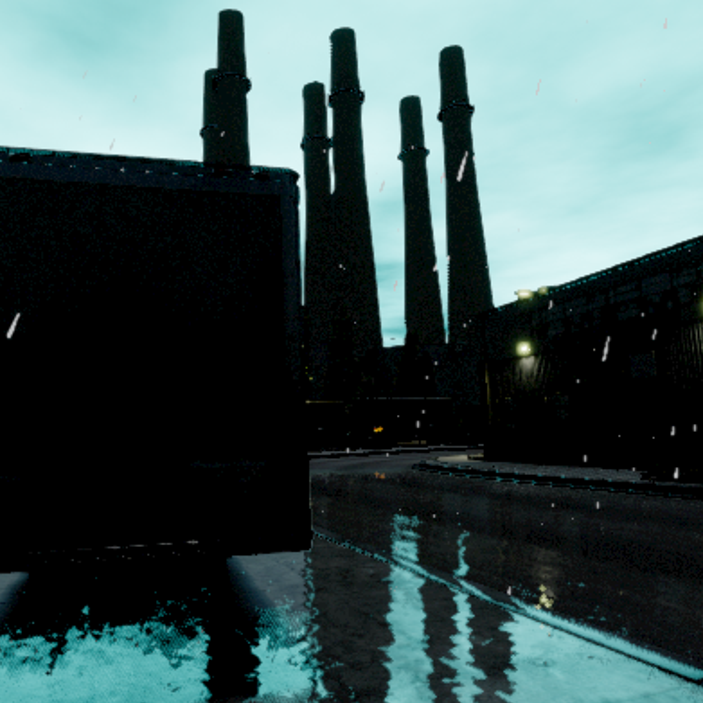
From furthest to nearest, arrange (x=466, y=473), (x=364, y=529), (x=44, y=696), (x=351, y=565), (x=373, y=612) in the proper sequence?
(x=466, y=473) > (x=364, y=529) > (x=351, y=565) > (x=373, y=612) > (x=44, y=696)

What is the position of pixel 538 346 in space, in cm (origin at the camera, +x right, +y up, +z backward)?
(852, 24, -2856)

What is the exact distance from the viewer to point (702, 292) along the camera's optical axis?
70.4ft

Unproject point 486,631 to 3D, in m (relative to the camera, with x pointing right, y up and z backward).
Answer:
(1.10, -2.38, -5.08)

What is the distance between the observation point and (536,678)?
163 inches

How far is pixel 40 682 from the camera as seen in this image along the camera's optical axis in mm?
3825

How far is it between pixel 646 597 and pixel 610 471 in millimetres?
16959

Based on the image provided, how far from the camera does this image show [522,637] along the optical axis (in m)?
4.96

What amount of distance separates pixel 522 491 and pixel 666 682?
15206 millimetres

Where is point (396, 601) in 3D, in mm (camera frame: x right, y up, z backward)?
(413, -2537, -5941)

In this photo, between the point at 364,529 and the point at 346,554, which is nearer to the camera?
the point at 346,554

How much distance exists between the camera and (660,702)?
3.86 metres

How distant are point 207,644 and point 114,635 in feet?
2.96

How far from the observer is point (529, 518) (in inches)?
522

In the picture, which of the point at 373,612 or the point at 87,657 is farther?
the point at 373,612

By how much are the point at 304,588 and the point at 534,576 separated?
135 inches

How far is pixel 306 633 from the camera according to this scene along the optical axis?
4940 millimetres

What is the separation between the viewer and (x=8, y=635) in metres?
4.73

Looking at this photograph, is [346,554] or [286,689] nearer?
[286,689]

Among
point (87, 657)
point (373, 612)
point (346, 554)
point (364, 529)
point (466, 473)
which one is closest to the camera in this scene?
point (87, 657)

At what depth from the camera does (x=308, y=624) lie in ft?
17.0

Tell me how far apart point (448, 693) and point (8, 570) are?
2.96 meters

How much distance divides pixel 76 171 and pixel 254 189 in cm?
129
